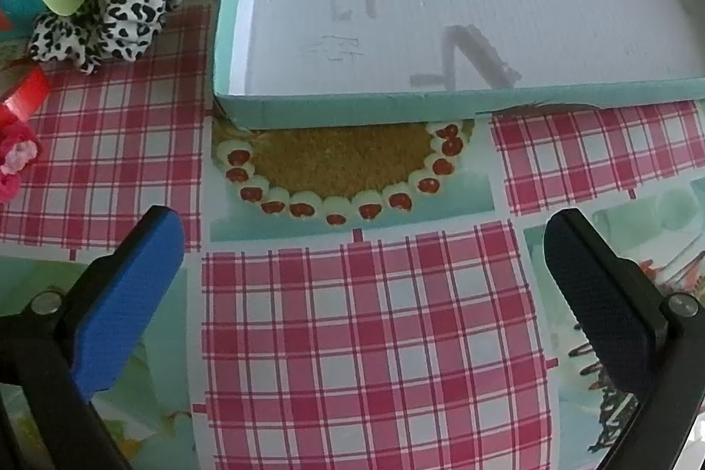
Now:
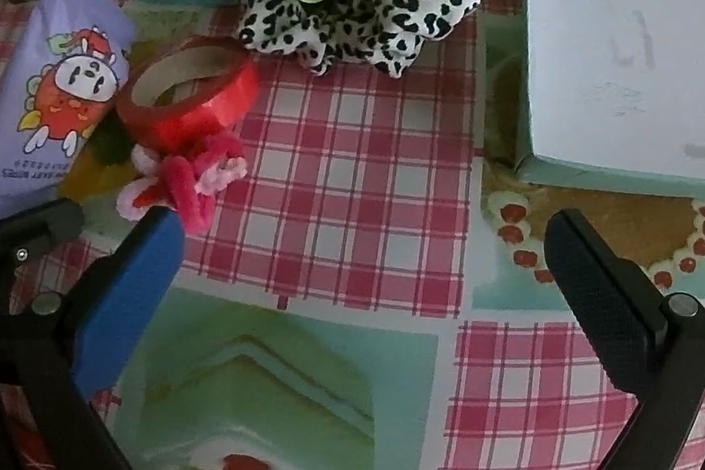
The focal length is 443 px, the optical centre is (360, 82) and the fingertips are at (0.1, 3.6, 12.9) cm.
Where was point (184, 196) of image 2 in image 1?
out of view
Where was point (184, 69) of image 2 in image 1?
out of view
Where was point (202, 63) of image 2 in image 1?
[8, 78]
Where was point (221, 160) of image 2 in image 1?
[17, 144]
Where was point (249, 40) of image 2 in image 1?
[35, 53]
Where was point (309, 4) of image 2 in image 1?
[72, 18]
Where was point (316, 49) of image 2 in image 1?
[78, 51]
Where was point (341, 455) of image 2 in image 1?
[128, 384]
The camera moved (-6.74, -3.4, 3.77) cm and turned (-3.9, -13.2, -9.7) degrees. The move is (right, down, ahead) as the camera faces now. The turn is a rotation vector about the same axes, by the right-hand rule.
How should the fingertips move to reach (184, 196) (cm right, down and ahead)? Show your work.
In image 1: out of view, so can't triangulate
Depth ≈ 12.7 cm
Right of the camera ≈ -5.5 cm
Down from the camera ≈ 3.5 cm
Offset = (right, down, depth) - fingertips = (-5.5, 3.5, 12.7) - (0.1, 3.6, 12.9) = (-5.6, -0.1, -0.2) cm
If I closed now, would that point be between the fingertips? no
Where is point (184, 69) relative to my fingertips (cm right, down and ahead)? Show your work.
In image 1: out of view, so can't triangulate
Depth ≈ 17.8 cm
Right of the camera ≈ -7.5 cm
Down from the camera ≈ -0.6 cm
Offset = (right, down, depth) - fingertips = (-7.5, -0.6, 17.8) - (0.1, 3.6, 12.9) = (-7.6, -4.2, 4.9) cm
If I closed now, would that point be between the fingertips? no
